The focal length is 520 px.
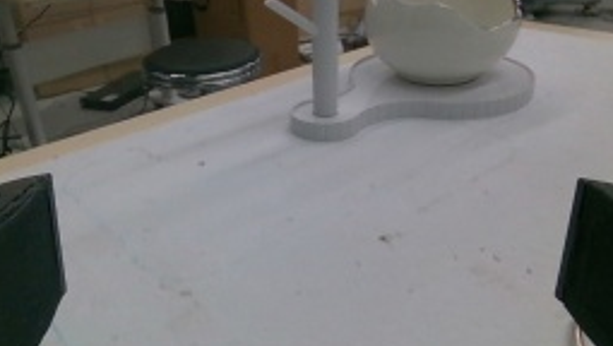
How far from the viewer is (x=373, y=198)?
0.343 metres

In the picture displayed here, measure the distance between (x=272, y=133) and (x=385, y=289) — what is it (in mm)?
207

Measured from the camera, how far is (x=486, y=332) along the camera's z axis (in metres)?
0.240

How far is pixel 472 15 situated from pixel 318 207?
29.2 cm

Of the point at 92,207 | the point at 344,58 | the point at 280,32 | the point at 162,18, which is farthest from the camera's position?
the point at 280,32

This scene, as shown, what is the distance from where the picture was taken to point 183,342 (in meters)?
0.233

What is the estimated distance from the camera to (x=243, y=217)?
0.325 m

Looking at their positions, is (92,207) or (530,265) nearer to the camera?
(530,265)

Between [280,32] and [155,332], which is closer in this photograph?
[155,332]

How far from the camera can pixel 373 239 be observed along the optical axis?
304 millimetres

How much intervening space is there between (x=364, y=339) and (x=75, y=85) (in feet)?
7.954

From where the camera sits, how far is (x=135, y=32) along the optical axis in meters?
2.026

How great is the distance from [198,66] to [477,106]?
0.948 metres

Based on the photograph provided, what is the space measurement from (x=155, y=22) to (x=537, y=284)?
205.3cm

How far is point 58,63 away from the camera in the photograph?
1.776 metres

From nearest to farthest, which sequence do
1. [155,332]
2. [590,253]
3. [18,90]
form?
[590,253], [155,332], [18,90]

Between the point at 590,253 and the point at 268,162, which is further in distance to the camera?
the point at 268,162

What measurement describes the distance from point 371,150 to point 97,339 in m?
0.245

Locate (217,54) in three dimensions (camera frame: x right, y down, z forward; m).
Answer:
(-0.239, -0.317, 1.372)

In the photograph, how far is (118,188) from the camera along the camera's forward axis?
0.360 m

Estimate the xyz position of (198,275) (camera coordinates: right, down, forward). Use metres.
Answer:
(-0.058, 0.055, 0.275)

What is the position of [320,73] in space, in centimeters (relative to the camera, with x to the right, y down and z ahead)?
(1.0, -7.9, 41.7)

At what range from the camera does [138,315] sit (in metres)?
0.248
